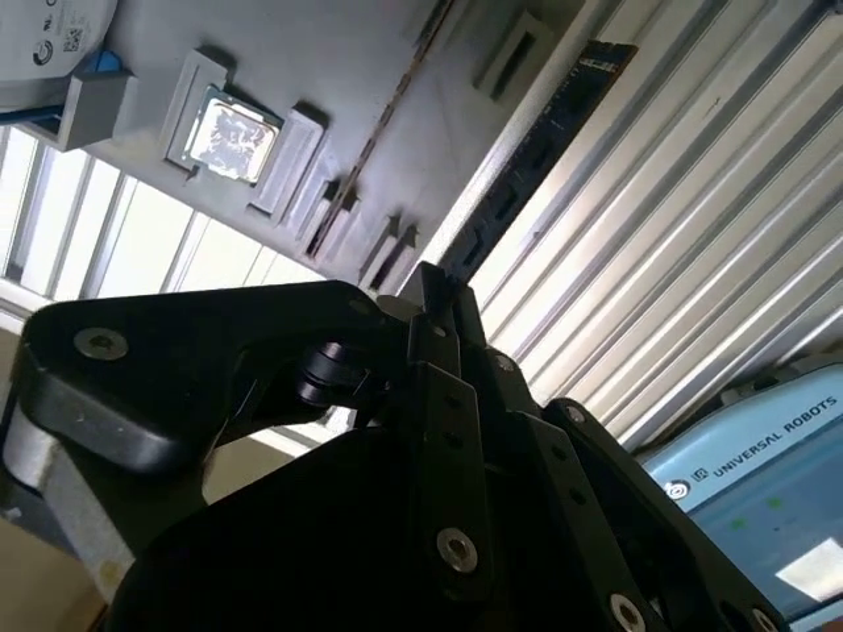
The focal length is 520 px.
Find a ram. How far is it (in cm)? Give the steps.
Position in the image: (540, 146)
Opposite edges: (451, 276), (614, 43)
Apparent span = √((614 - 451)² + (276 - 43)²) = 284 px
Physical span ≈ 7.3 cm
Depth = focal length · physical span / apparent span = 520 · 7.3 / 284 = 13.4 cm
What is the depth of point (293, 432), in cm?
35.1
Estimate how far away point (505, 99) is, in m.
0.238
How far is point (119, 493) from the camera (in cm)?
6.4
